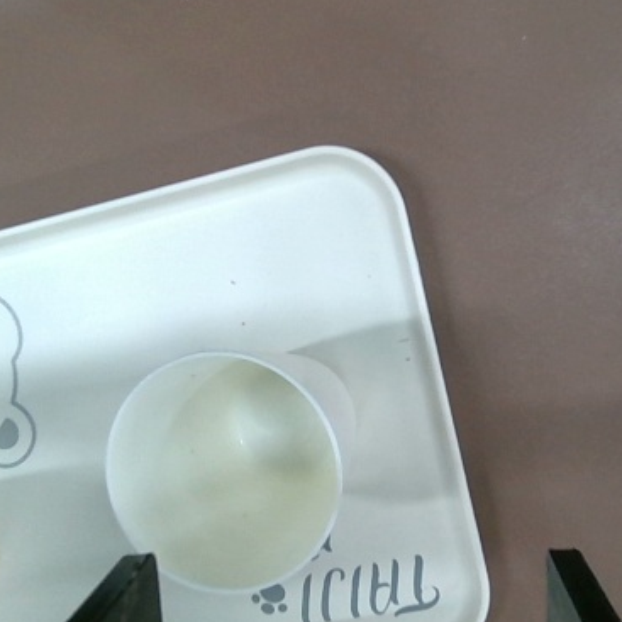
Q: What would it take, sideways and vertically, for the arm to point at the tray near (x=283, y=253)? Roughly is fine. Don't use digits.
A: one inch to the left, three inches up
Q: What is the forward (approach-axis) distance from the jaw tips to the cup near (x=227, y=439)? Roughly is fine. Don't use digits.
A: five inches
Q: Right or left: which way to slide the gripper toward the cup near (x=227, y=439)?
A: left
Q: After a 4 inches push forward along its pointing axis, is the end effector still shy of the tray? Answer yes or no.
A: yes
